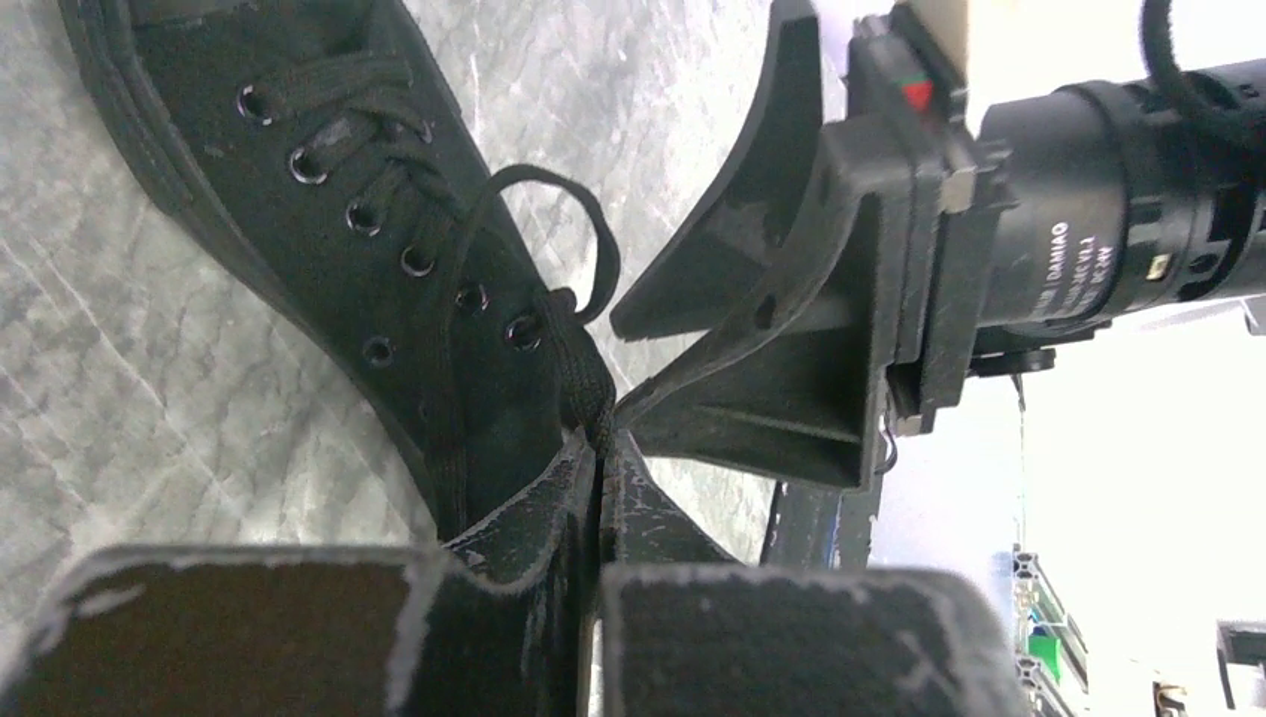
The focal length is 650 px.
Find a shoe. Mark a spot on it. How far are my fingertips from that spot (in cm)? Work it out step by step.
Where the fingertips would meet: at (604, 438), depth ≈ 14.9 cm
Shoe: at (278, 111), depth ≈ 14.8 cm
Ahead = object depth − fingertip depth = 14.8 − 14.9 = -0.1 cm
Right of the fingertips ≈ -7.6 cm
Down from the fingertips ≈ -7.6 cm
Straight-line distance = √(ahead² + right² + down²) = √((-0.1)² + (-7.6)² + (-7.6)²) = 10.7 cm
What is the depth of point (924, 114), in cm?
12.7
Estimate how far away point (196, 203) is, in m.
0.15
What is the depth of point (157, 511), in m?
0.15
